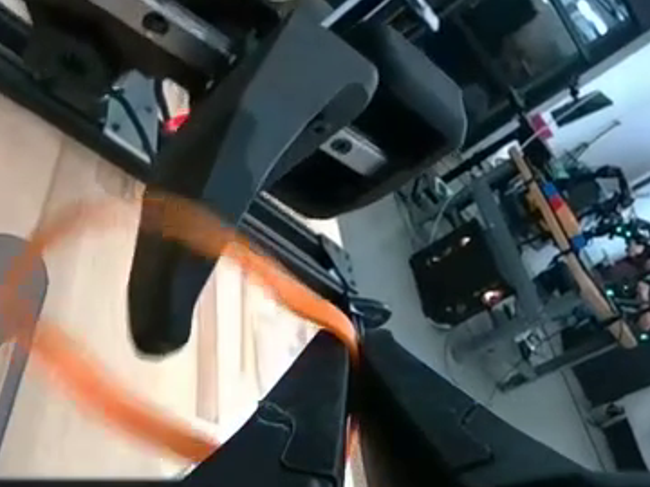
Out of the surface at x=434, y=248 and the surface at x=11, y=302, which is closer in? The surface at x=11, y=302
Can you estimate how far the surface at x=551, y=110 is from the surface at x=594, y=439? 2.68 metres
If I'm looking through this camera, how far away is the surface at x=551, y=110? 4.91 metres
